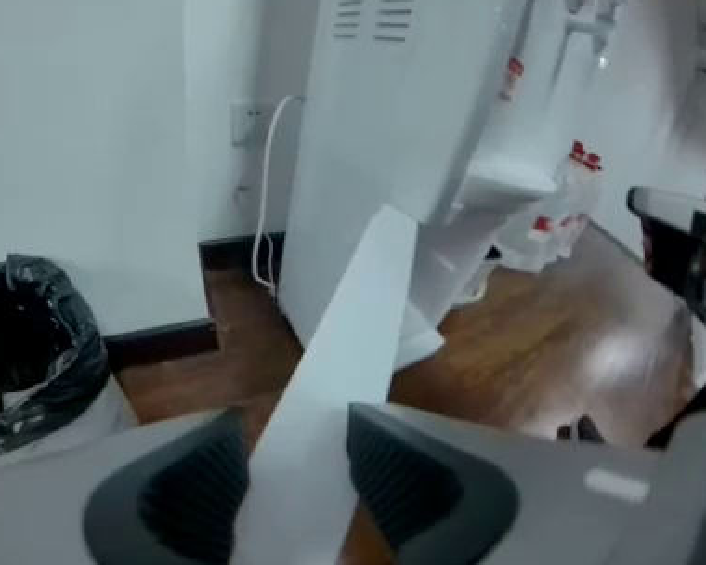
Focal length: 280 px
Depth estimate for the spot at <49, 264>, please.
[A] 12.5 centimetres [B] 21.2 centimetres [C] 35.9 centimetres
[B]
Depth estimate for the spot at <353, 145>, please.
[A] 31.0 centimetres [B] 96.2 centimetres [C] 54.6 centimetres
[A]
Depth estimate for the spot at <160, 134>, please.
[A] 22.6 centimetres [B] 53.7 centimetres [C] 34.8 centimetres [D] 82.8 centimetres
[A]
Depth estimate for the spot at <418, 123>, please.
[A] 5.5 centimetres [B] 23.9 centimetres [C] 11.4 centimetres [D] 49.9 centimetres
[B]
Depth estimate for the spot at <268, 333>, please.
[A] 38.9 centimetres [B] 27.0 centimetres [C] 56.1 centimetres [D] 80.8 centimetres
[C]
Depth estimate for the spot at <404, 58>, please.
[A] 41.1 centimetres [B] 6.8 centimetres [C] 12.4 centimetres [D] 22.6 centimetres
[D]
